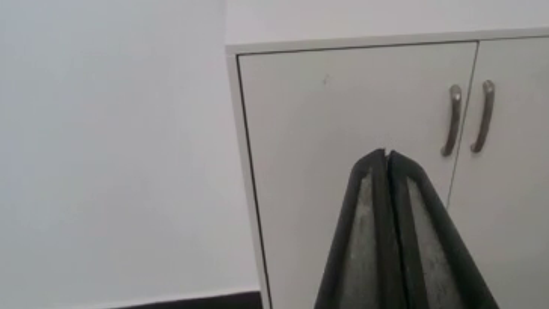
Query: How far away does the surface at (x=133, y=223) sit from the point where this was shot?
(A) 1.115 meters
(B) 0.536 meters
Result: (A)
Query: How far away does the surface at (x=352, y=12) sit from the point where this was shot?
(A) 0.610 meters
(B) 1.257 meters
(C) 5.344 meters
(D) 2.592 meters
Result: (A)
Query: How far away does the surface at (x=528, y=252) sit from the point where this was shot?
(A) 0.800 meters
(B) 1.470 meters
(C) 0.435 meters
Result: (A)
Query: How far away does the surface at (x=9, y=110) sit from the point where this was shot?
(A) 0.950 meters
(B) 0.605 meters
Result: (A)
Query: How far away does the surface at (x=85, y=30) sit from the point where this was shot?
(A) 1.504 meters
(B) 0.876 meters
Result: (B)
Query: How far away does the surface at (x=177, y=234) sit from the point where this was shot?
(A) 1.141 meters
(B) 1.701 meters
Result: (A)
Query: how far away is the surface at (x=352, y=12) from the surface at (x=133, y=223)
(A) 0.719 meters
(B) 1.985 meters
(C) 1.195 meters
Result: (A)
